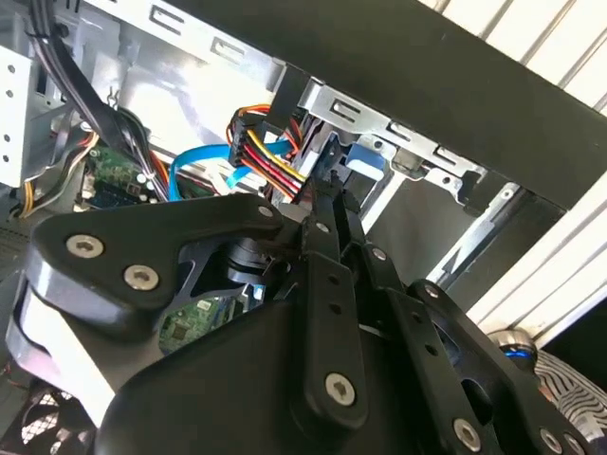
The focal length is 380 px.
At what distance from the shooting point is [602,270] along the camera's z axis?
0.394m

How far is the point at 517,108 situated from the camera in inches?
5.40

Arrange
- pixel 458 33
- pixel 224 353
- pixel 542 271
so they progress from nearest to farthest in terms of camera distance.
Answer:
pixel 224 353, pixel 458 33, pixel 542 271

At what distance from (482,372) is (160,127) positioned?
0.308 metres

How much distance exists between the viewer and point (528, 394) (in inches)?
3.66

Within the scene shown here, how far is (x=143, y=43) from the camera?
288 millimetres

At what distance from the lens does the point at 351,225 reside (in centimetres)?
14.1

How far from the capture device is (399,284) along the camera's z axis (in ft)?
0.396

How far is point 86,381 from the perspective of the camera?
0.066 meters

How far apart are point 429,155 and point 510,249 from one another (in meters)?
0.061

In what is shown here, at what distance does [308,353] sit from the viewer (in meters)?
0.070

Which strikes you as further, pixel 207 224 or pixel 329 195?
pixel 329 195

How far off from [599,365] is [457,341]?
58.6 cm

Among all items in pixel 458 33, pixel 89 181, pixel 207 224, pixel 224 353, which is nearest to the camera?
pixel 224 353

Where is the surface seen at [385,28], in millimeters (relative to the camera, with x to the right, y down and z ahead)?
(28, -66, 125)

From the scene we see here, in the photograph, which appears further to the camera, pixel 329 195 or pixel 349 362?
pixel 329 195

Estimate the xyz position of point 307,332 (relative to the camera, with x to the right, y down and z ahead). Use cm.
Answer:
(0.1, 2.2, 7.5)

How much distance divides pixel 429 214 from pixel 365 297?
157 millimetres

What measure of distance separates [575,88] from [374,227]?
199 mm

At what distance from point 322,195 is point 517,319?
395 millimetres

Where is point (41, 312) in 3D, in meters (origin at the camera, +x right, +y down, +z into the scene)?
(-0.049, 0.017, 0.070)

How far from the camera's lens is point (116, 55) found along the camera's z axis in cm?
23.7

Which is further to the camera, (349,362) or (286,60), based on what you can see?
(286,60)
